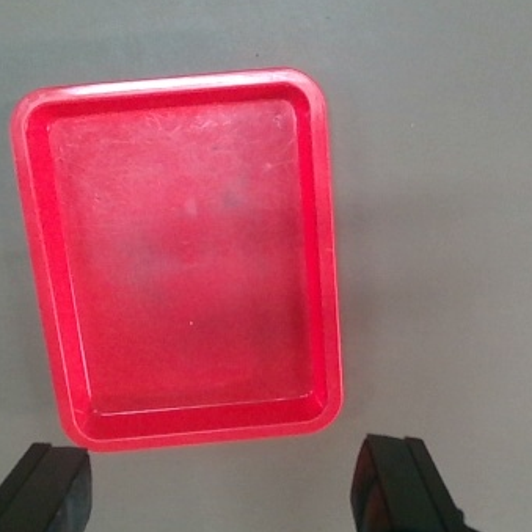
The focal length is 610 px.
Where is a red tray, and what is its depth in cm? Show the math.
Position in the image: (176, 195)
Endpoints: (165, 80), (196, 441)
Size in pixels = sqrt((196 - 165)^2 + (441 - 80)^2) = 362 px
True size ≈ 32.6 cm
Distance from the camera = focal length * true size / size in pixels = 610 * 32.6 / 362 = 54.9 cm
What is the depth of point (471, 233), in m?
0.564
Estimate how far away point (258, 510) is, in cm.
62.6
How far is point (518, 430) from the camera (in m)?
0.615
